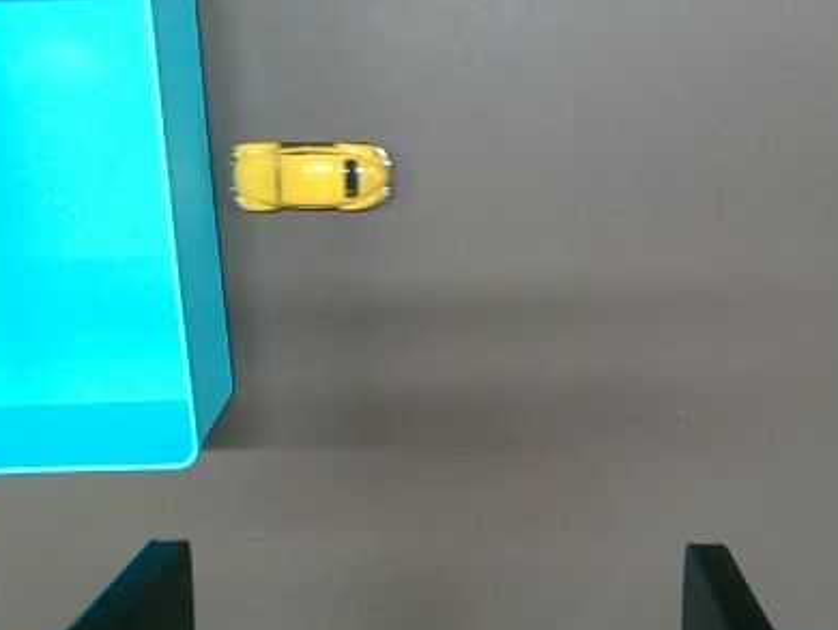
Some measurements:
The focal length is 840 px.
Sideways distance, fingertips to the car?
Answer:
Left 4.4 in.
How far away along the pointing direction is the car from the gripper fingertips?
Answer:
15.8 in.
